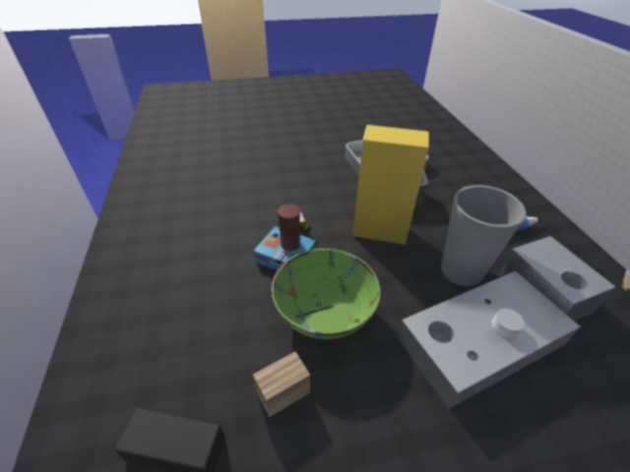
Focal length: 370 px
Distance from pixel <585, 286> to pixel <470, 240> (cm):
13.3
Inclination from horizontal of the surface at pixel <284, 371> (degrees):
0
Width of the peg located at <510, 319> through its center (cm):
2.6
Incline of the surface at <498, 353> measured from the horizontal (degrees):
0
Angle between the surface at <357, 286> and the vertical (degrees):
36
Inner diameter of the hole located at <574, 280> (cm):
2.5
